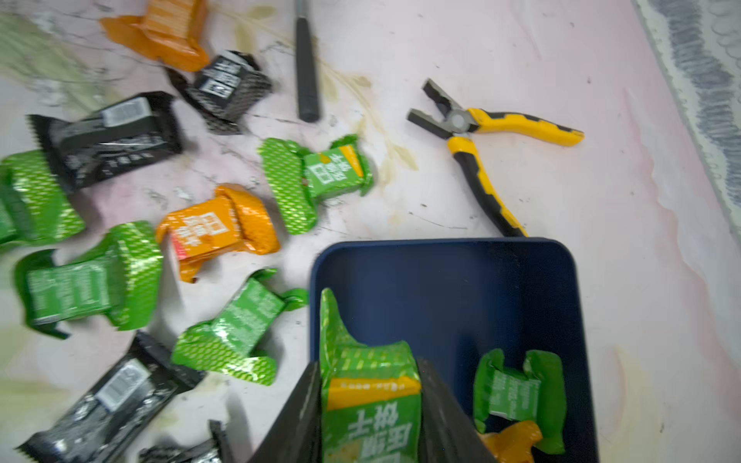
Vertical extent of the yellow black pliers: 1.8 centimeters
